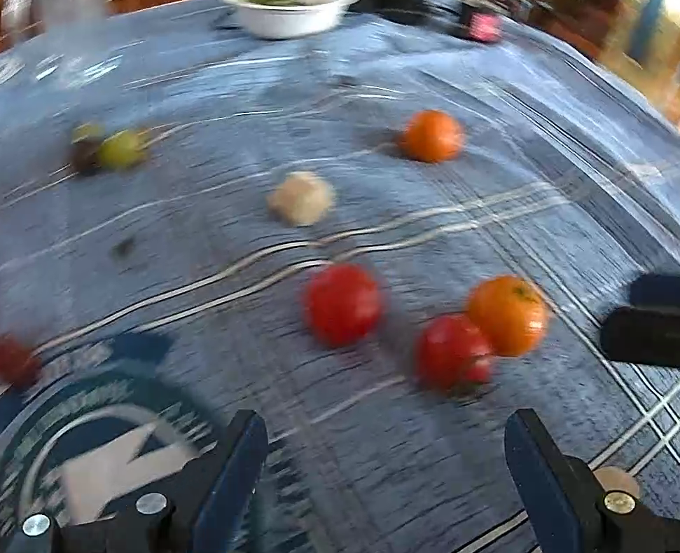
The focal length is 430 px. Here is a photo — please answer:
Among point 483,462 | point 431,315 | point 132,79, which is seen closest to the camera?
point 483,462

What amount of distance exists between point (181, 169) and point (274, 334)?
0.466 feet

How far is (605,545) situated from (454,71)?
0.430 m

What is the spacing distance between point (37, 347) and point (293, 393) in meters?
0.128

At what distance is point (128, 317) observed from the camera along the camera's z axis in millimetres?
183

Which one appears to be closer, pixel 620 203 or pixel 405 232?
pixel 405 232

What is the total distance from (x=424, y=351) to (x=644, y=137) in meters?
0.376

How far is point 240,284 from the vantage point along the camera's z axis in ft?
0.651

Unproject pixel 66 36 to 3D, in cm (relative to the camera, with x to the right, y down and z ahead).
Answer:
(-28.2, -24.3, 31.9)

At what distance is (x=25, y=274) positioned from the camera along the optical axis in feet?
0.644

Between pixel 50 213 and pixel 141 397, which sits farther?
pixel 50 213

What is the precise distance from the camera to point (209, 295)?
19.4 centimetres

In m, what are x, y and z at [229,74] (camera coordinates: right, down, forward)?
(-0.094, -0.166, 0.321)

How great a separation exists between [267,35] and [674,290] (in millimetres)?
442

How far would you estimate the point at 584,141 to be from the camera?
316mm

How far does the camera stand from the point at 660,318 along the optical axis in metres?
0.102

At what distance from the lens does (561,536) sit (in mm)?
63

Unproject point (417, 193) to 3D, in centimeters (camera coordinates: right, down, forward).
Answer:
(4.6, -5.0, 25.2)

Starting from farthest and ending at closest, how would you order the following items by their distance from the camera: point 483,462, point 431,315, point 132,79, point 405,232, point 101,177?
1. point 132,79
2. point 101,177
3. point 405,232
4. point 431,315
5. point 483,462

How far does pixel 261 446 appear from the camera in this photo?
108 millimetres

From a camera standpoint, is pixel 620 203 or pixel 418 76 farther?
pixel 418 76

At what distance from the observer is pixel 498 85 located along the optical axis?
1.258ft

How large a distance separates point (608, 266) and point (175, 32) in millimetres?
532
